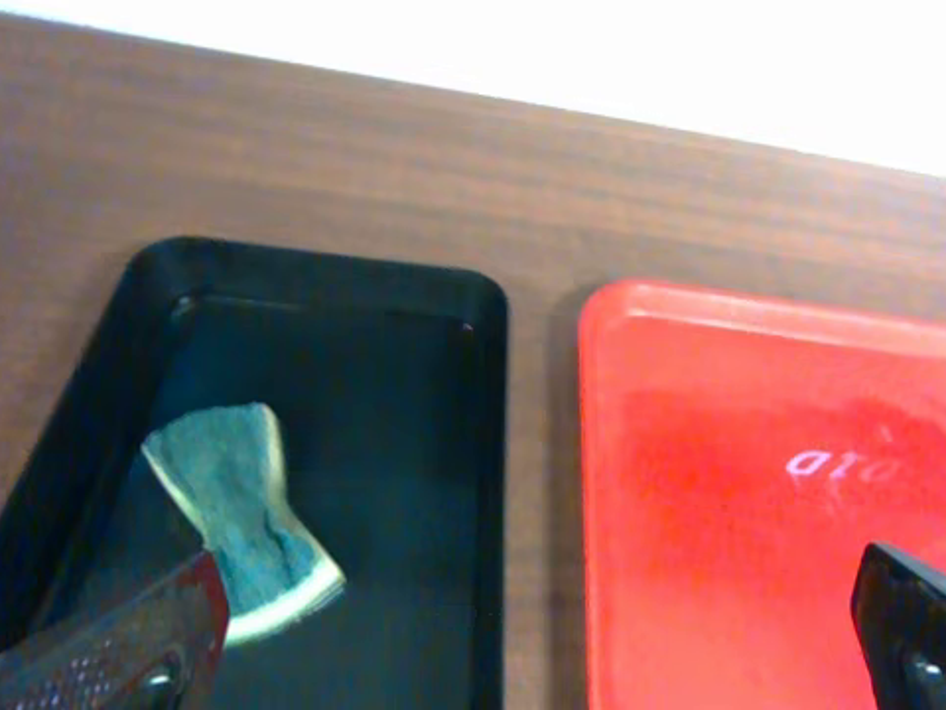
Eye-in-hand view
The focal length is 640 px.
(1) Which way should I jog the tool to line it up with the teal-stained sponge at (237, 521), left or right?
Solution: left
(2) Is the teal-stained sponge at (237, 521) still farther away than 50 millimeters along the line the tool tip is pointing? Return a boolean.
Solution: true
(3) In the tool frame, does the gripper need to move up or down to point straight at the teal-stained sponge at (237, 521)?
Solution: down
